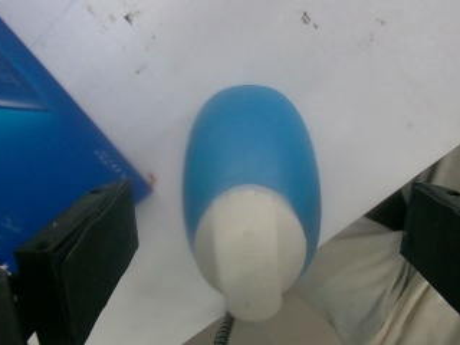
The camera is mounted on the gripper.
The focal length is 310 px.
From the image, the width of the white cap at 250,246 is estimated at three centimetres.
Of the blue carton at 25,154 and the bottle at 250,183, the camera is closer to the bottle.
